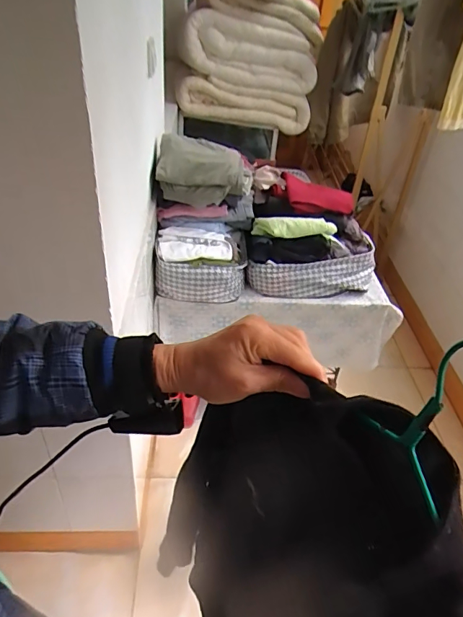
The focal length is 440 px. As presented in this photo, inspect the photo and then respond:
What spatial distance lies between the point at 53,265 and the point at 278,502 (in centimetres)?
59.0

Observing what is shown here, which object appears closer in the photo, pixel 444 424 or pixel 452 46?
pixel 452 46

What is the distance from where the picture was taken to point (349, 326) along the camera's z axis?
162.4 cm

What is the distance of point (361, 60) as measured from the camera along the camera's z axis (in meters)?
2.21

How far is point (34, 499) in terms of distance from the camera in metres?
1.25

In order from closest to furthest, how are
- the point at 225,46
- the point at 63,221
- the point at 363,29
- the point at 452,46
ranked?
the point at 63,221
the point at 452,46
the point at 225,46
the point at 363,29

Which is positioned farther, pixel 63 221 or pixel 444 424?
pixel 444 424

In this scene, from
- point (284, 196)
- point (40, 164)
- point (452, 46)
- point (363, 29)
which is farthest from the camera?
point (363, 29)

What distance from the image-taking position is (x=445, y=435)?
1880mm

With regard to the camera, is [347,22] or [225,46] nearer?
[225,46]

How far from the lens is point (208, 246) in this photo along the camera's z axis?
55.07 inches

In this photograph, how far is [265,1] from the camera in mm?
1724

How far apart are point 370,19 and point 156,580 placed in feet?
7.85

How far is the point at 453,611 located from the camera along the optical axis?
0.824 ft

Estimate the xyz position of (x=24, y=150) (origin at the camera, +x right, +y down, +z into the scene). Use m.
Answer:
(-0.291, -0.223, 0.624)

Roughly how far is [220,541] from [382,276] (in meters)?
2.32

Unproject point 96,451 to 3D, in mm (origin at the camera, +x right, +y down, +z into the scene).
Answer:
(-373, 395, 1222)

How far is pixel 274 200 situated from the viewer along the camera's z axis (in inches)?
59.95

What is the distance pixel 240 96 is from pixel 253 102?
0.08 m

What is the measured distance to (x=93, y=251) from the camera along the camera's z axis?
0.78 meters

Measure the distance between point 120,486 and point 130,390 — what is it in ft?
3.28

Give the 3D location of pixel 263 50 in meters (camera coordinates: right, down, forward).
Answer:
(0.150, -1.209, 2.073)

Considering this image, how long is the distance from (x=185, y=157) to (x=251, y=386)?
104.5 cm
